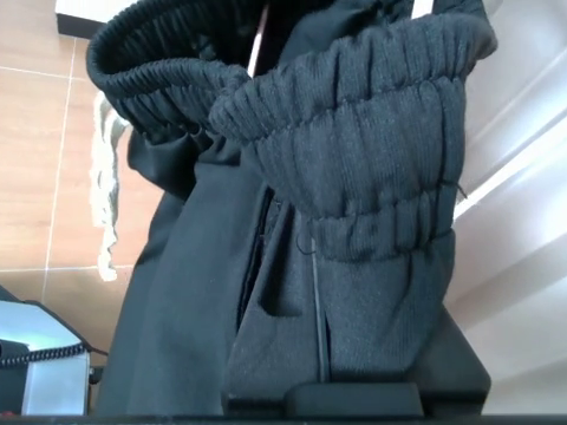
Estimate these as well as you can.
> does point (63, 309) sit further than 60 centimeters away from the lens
yes
